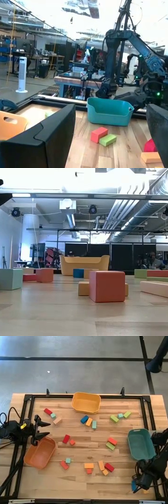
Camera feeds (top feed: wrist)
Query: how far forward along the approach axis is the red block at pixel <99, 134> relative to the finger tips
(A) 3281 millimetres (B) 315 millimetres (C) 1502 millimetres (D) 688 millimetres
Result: (B)
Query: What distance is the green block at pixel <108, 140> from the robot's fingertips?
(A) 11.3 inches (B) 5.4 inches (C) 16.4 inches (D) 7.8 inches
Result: (C)
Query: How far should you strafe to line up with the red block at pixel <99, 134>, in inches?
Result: left: 0.4 inches
